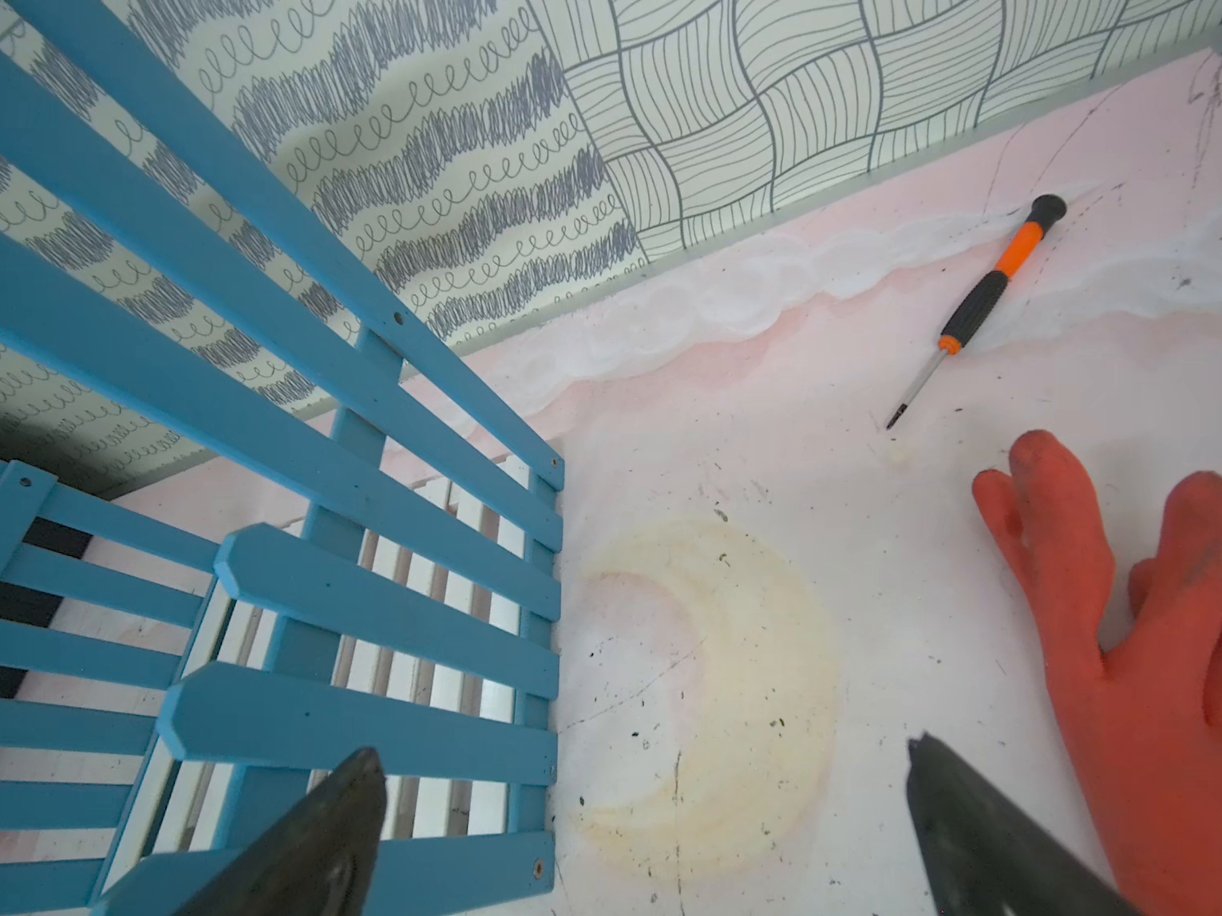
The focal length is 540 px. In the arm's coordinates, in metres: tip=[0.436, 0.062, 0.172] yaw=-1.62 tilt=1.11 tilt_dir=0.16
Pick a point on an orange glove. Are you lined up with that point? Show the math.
Orange glove: pixel (1170, 709)
Going straight down, the gripper lands at: (789, 826)
Error right in the image ≈ 0.123 m
Error up in the image ≈ 0.026 m
Image right, in the arm's axes = (cos(yaw), sin(yaw)) = (cos(-1.62), sin(-1.62)) = (-0.049, -0.999)
Image up, in the arm's axes = (-sin(yaw), cos(yaw)) = (0.999, -0.049)
Move = error right * image right + error up * image up = 0.123 * (-0.049, -0.999) + 0.026 * (0.999, -0.049) = (0.020, -0.124) m
Goal = tip + move = (0.436, 0.062) + (0.020, -0.124) = (0.456, -0.062) m
Length of the move = sqrt(0.020^2 + (-0.124)^2) = 0.126 m
Lined up (within 0.02 m)? 0.126 >= 0.02, so no
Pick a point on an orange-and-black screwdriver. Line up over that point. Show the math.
Orange-and-black screwdriver: pixel (1048, 207)
Going straight down, the gripper lands at: (789, 826)
Error right in the image ≈ 0.172 m
Error up in the image ≈ 0.249 m
Image right, in the arm's axes = (cos(yaw), sin(yaw)) = (cos(-1.62), sin(-1.62)) = (-0.049, -0.999)
Image up, in the arm's axes = (-sin(yaw), cos(yaw)) = (0.999, -0.049)
Move = error right * image right + error up * image up = 0.172 * (-0.049, -0.999) + 0.249 * (0.999, -0.049) = (0.240, -0.184) m
Goal = tip + move = (0.436, 0.062) + (0.240, -0.184) = (0.676, -0.122) m
Length of the move = sqrt(0.240^2 + (-0.184)^2) = 0.302 m
Lined up before moving (within 0.02 m)? 0.302 >= 0.02, so no
